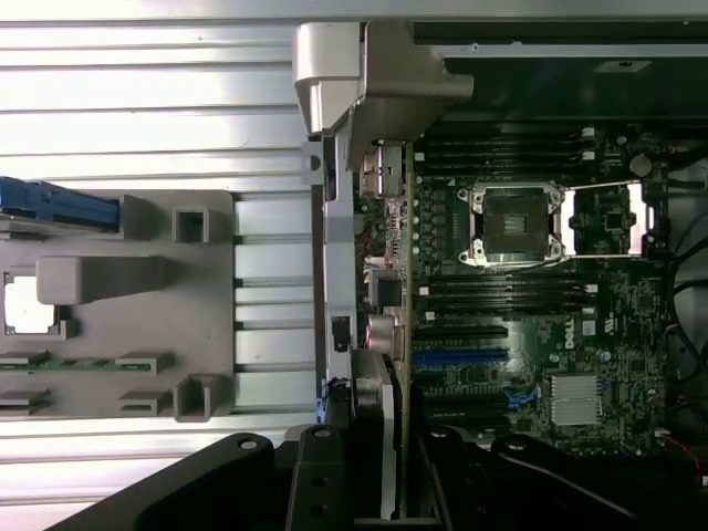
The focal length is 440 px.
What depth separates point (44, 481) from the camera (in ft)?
1.328

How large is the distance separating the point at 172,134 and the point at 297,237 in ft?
0.487

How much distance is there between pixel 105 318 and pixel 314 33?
31.3 cm

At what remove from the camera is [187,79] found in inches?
15.58

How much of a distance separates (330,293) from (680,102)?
323 millimetres

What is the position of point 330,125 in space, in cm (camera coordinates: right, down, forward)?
(-1.2, -7.9, 23.7)

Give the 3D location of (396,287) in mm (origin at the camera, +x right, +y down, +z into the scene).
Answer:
(14, 5, 140)

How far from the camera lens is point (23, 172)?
1.303 ft

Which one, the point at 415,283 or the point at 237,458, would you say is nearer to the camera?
the point at 237,458

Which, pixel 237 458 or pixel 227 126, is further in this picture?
pixel 227 126

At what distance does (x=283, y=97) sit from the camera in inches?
15.64

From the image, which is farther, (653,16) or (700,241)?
(653,16)

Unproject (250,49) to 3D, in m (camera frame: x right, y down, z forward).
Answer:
(-0.094, -0.202, 0.395)

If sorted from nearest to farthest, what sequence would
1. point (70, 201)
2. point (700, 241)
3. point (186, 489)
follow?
point (186, 489), point (70, 201), point (700, 241)

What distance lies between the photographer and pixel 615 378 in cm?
39.4

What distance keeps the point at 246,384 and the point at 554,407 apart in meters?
0.281

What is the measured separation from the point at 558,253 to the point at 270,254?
0.258m

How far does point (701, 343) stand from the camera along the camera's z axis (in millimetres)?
407

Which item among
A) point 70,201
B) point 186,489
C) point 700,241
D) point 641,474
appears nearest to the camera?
point 186,489

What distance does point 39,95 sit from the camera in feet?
1.297

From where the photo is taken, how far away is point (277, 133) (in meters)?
0.398

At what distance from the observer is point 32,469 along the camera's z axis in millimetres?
405

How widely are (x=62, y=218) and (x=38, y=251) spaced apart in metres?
0.137
